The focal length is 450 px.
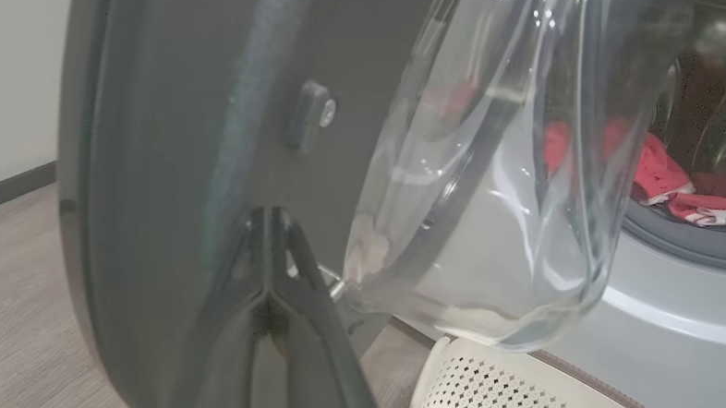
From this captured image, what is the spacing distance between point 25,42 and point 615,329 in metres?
1.00

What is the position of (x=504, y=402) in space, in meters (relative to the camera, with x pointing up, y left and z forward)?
(-0.270, -0.190, 0.654)

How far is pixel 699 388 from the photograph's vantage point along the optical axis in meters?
0.58

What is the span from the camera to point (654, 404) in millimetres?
616

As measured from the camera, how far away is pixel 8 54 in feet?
2.25

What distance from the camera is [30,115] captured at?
776 mm

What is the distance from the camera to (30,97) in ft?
2.49

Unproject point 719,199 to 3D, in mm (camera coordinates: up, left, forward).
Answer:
(5, -406, 579)

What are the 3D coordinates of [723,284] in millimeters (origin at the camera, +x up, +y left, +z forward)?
(-86, -383, 541)

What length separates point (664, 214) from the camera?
0.57 metres

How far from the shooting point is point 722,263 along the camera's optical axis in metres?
0.53

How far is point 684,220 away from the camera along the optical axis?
569 mm

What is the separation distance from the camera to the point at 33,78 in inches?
29.46

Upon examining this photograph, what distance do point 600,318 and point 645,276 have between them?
7.0cm
